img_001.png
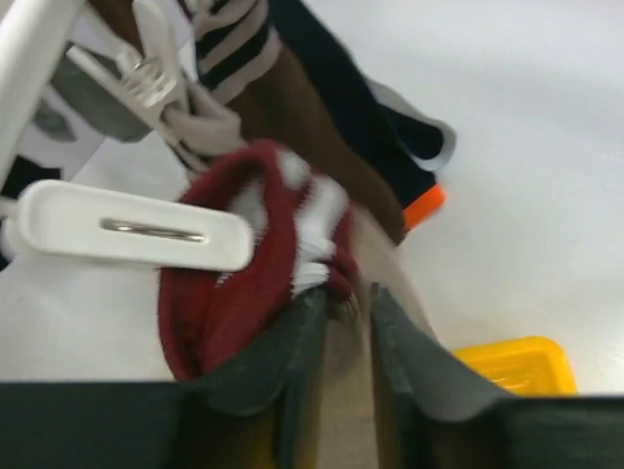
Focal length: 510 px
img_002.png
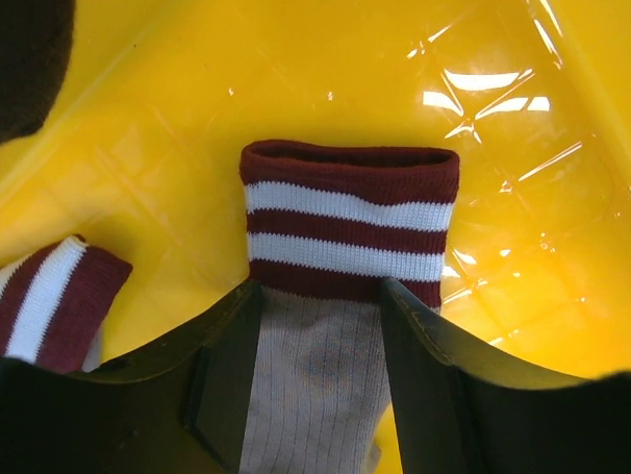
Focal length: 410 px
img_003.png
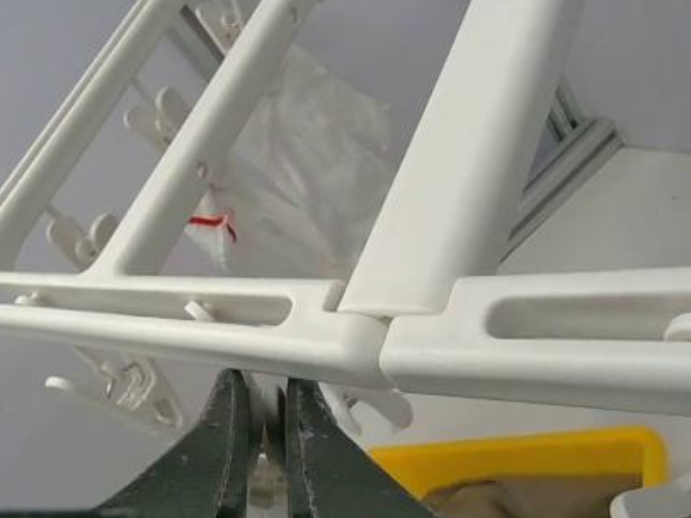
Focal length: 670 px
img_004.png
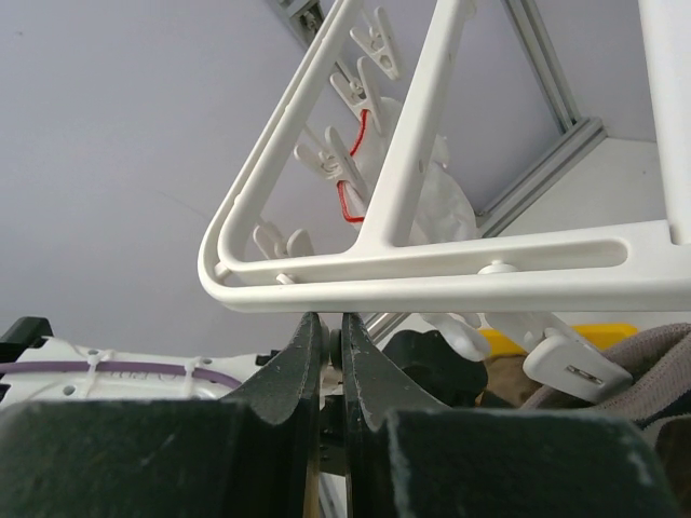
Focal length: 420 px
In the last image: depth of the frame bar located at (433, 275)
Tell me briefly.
Maybe 13.4 centimetres.
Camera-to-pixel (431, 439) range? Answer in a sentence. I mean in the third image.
The depth is 63.3 centimetres.
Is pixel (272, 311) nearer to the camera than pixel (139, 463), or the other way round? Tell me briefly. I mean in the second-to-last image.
Should be pixel (272, 311).
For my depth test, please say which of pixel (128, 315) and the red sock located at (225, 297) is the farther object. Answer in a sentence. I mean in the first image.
Pixel (128, 315) is further.
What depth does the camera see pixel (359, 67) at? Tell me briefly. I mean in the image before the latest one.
About 72.0 centimetres from the camera.
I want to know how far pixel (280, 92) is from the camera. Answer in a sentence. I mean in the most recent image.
Its depth is about 59.9 centimetres.
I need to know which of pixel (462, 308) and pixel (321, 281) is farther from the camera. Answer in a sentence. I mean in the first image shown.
That's pixel (462, 308).
